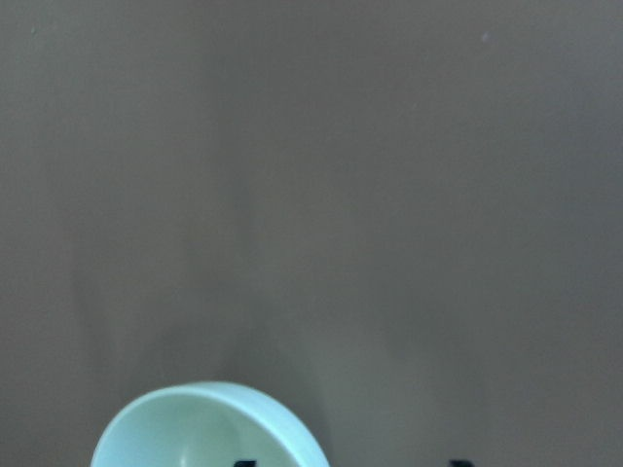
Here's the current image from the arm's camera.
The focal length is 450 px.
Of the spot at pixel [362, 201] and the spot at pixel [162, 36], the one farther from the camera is the spot at pixel [162, 36].
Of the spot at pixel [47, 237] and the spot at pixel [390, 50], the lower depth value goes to the spot at pixel [390, 50].
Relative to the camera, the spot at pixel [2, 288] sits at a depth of thirty-four centimetres.
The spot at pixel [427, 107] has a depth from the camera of twenty-three centimetres.
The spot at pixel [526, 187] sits twenty-one centimetres from the camera.
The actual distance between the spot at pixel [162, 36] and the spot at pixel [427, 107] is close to seventeen centimetres.
